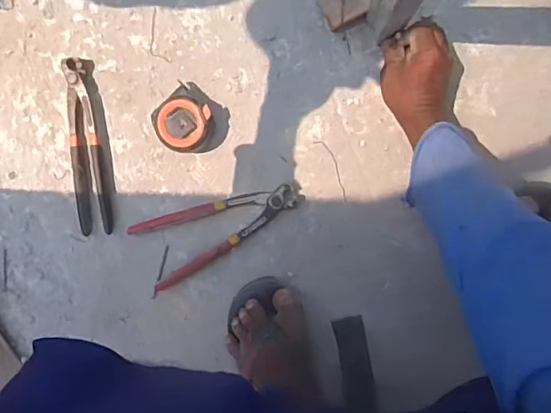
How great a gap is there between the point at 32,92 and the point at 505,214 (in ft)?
1.86

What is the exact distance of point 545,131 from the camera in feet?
1.97

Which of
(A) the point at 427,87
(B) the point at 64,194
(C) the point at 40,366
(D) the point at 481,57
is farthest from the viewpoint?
(B) the point at 64,194

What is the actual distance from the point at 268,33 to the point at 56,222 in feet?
1.20

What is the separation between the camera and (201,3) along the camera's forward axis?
0.61m

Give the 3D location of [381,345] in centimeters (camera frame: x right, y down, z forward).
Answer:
(13.6, 17.8, 64.1)

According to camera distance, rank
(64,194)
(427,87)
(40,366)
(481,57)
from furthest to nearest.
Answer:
(64,194) > (481,57) > (427,87) > (40,366)

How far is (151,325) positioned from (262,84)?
347mm

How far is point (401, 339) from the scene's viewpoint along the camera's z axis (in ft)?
2.09

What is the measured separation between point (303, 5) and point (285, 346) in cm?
41.2

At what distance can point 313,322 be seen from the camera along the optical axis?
63.9 centimetres

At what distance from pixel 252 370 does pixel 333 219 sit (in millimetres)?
215

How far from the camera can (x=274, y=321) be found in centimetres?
61.9

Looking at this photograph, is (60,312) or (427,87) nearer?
(427,87)

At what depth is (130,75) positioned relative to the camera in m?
0.62

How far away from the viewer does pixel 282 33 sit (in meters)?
0.60

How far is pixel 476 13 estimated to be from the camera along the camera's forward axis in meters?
0.58

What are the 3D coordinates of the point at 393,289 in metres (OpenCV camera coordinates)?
(0.151, 0.106, 0.640)

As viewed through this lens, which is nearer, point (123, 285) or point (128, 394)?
point (128, 394)

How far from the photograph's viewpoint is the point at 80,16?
0.62m

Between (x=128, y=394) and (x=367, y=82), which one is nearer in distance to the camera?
(x=128, y=394)

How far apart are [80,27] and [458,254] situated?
0.52 metres

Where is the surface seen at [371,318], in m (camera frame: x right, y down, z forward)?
(0.124, 0.144, 0.644)
